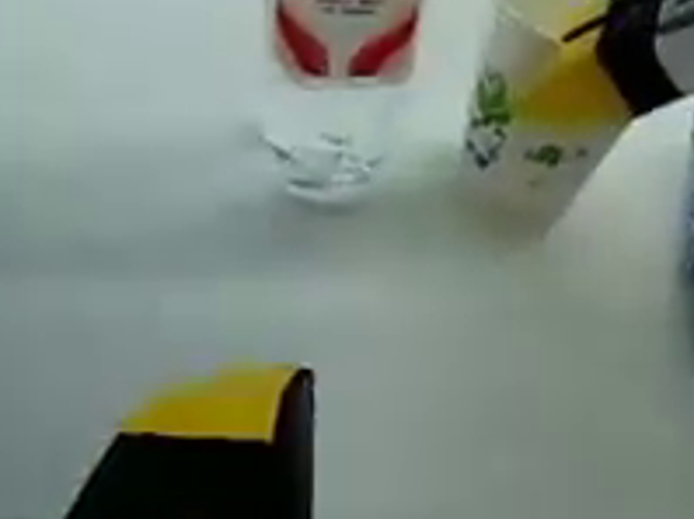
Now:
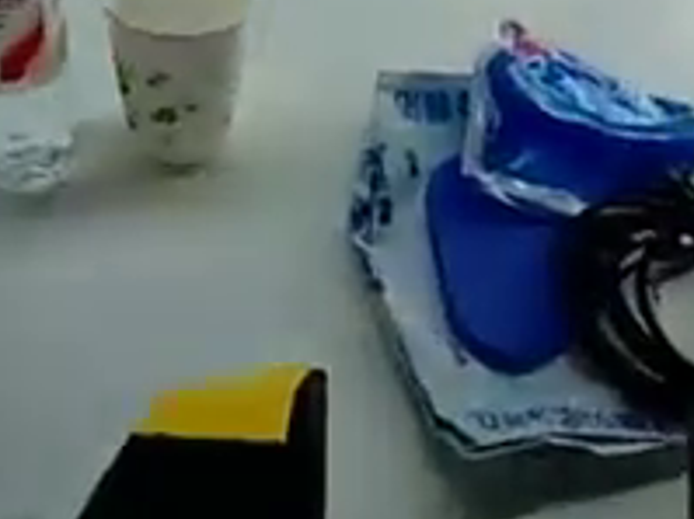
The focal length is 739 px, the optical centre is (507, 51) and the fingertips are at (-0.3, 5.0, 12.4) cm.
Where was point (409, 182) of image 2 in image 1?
out of view
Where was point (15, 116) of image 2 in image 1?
[342, 114]
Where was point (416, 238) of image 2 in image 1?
out of view
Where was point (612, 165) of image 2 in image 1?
out of view
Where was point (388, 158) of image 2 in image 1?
out of view
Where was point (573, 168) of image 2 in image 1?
out of view
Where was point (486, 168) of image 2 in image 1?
out of view
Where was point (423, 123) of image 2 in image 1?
out of view
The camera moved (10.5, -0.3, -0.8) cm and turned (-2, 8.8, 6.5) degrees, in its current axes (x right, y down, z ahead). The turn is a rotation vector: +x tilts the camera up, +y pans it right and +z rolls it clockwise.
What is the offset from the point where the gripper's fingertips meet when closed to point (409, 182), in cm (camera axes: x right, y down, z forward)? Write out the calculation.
Same point in image 1: out of view, so can't triangulate
Depth by eye ≈ 32.7 cm
Right of the camera = (x − centre x) × depth / focal length = (409 − 507) × 32.7 / 739 = -4.3 cm
Down from the camera = (y − centre y) × depth / focal length = (182 − 51) × 32.7 / 739 = 5.8 cm
From the fingertips = (right, down, depth) − fingertips = (-4.3, 5.8, 32.7) − (-0.3, 5.0, 12.4) = (-4.0, 0.8, 20.3) cm
Between the fingers? no
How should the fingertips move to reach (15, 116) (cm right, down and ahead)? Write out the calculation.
Same point in image 1: (342, 114)
Lens distortion: too large to triangulate
Depth by eye ≈ 24.3 cm
Right of the camera ≈ -19.4 cm
Down from the camera ≈ 2.6 cm
From the fingertips = (right, down, depth) − fingertips = (-19.4, 2.6, 24.3) − (-0.3, 5.0, 12.4) = (-19.1, -2.4, 11.9) cm
Between the fingers? no
